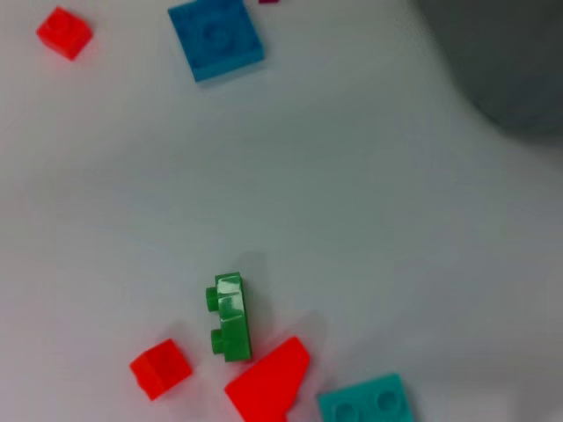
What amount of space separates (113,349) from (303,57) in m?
0.145

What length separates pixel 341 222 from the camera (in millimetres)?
219

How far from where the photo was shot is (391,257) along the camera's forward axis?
8.48 inches

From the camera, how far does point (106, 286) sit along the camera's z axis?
0.210 metres

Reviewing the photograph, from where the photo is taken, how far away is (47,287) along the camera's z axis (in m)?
0.209

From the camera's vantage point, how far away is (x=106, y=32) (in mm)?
238

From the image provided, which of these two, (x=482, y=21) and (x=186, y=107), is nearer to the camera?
(x=482, y=21)

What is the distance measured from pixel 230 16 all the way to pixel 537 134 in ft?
0.453

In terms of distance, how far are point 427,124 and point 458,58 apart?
0.095 ft

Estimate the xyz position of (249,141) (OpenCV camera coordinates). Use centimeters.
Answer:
(-1.6, -3.1, 22.7)

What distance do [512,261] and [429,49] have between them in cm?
9.9

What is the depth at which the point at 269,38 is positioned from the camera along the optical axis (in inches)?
9.42

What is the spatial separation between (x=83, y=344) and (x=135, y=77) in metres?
0.113

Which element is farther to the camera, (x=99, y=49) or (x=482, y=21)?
(x=99, y=49)

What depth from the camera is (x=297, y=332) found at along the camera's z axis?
0.207 metres

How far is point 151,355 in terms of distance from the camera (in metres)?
0.191

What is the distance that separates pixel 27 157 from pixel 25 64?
4.3 centimetres

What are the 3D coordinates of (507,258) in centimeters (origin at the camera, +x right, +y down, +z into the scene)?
(8.8, 1.8, 21.6)

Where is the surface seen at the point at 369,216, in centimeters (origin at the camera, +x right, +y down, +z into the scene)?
(3.4, 0.1, 22.0)

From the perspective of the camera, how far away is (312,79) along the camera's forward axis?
23.5 centimetres
